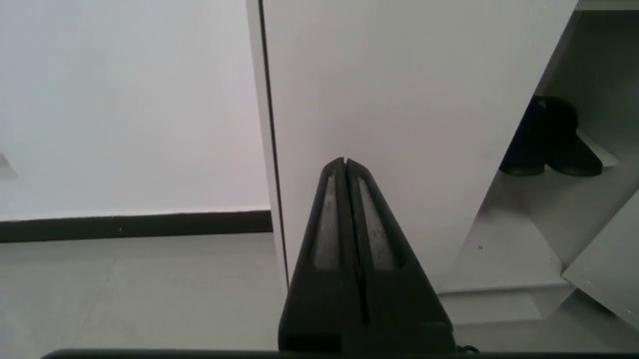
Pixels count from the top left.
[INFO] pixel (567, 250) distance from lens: 21 in
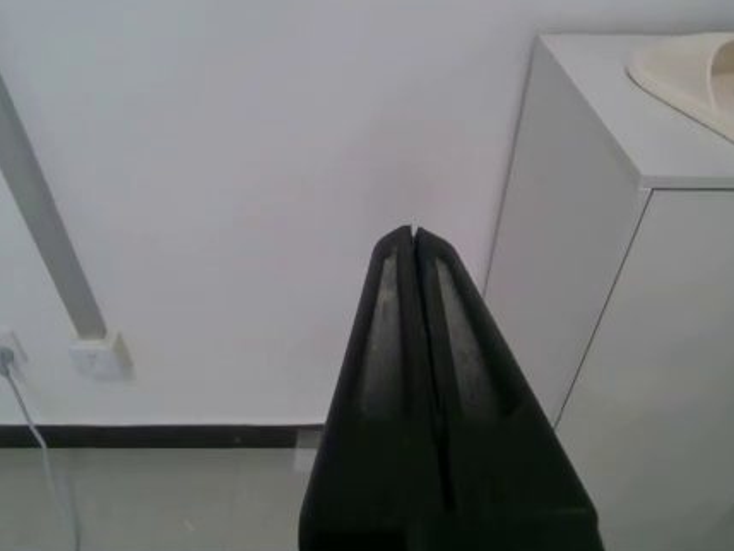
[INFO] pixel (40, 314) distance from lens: 30 in
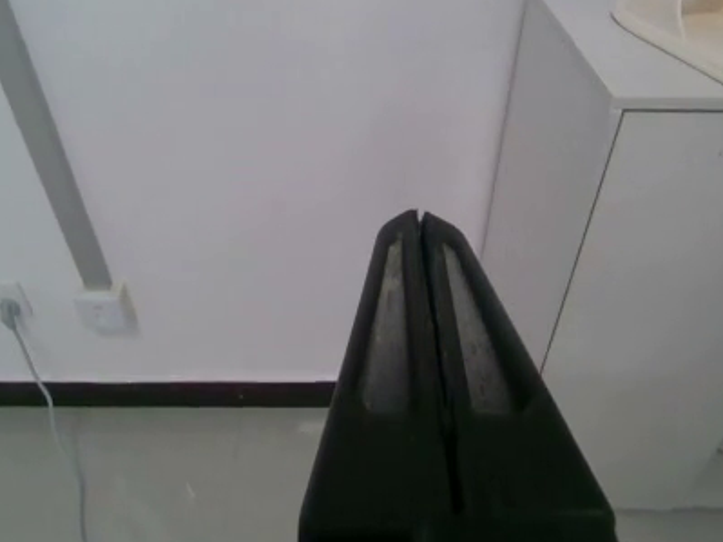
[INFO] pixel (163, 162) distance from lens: 29 in
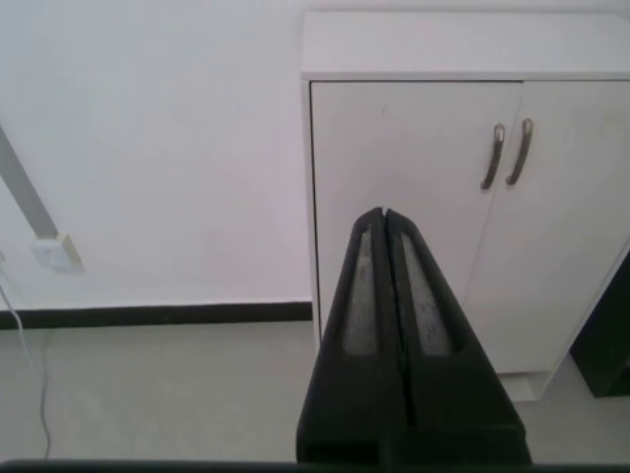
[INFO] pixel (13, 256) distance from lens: 39 in
